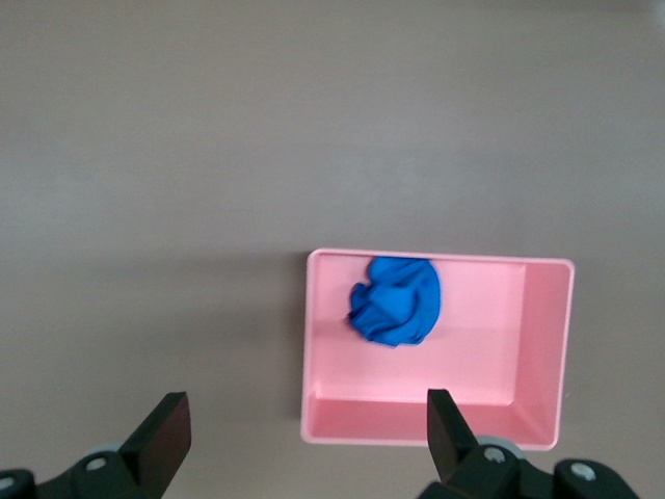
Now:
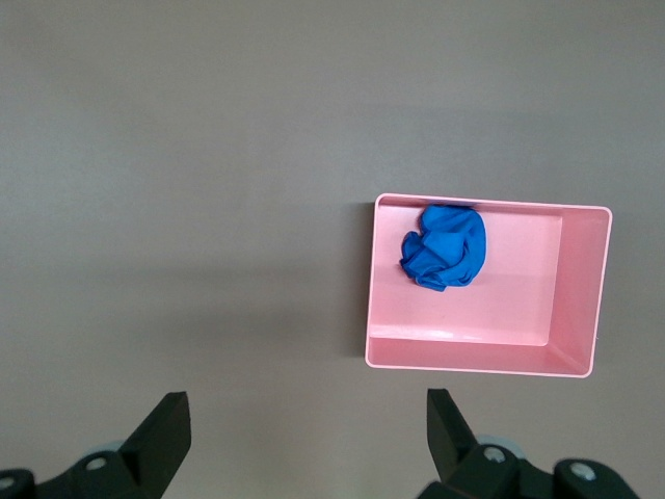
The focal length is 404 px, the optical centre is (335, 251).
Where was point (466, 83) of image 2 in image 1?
[414, 120]
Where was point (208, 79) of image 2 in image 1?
[130, 119]
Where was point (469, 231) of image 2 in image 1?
[421, 282]
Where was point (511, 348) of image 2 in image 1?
[473, 409]
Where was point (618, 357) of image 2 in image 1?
[591, 414]
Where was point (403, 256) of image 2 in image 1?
[351, 309]
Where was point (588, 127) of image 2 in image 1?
[550, 166]
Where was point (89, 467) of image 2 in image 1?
on the gripper
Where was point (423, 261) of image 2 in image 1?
[371, 317]
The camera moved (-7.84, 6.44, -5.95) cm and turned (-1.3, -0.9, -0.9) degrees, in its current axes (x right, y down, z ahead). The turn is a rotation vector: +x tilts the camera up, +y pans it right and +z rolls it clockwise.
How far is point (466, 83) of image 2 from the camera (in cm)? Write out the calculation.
In image 1: (414, 120)
Lens distortion: small
With the camera's turn undone = (414, 120) rotated by (1.3, 0.9, 0.9) degrees = (423, 111)
Disparity in x = 423 - 466 = -43 px
Pixels from centre = 423 - 335 = 88 px
Depth = (focal length * move right - pixels from centre * move ahead) / disparity = (404 * (-7.84) - 88 * (-5.95)) / (-43) = (-3167.36 - (-523.6)) / (-43) = -2643.76 / (-43) = 61.5 cm
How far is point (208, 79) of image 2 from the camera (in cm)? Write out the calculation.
In image 1: (130, 119)
Lens distortion: small
With the camera's turn undone = (130, 119) rotated by (1.3, 0.9, 0.9) degrees = (139, 107)
Disparity in x = 139 - 208 = -69 px
Pixels from centre = 139 - 335 = -196 px
Depth = (focal length * move right - pixels from centre * move ahead) / disparity = (404 * (-7.84) - (-196) * (-5.95)) / (-69) = (-3167.36 - 1166.2) / (-69) = -4333.56 / (-69) = 62.8 cm
